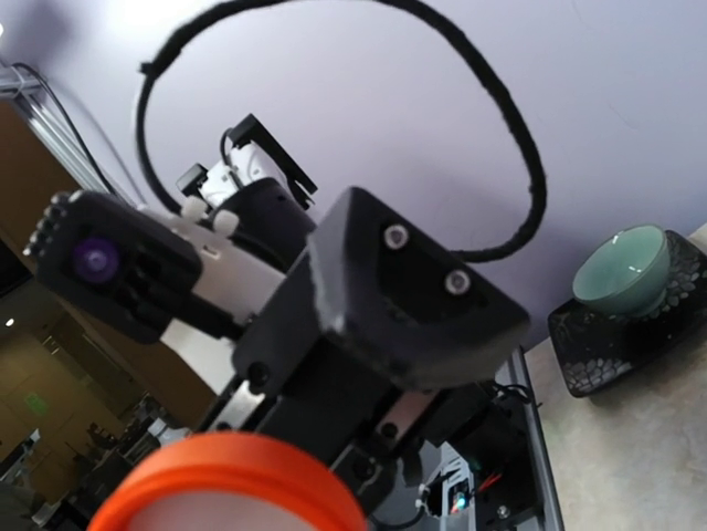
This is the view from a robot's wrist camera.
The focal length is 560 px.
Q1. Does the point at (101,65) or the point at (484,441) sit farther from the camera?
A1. the point at (101,65)

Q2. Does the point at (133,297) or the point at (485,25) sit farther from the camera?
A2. the point at (485,25)

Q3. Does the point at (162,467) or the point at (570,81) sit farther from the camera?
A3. the point at (570,81)

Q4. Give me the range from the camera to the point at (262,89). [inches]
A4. 26.8 in

